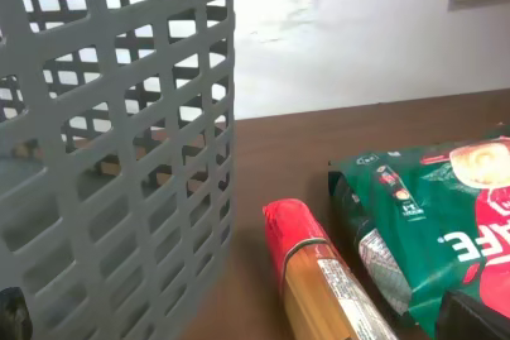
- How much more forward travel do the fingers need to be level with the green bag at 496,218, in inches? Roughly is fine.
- 7 inches
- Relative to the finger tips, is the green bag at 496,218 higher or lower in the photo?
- Higher
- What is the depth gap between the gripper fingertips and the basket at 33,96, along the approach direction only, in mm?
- 55 millimeters
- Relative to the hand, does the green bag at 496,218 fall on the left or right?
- Right
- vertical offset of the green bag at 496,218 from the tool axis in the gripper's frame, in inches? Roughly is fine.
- 3 inches down
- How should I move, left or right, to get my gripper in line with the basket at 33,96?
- Left
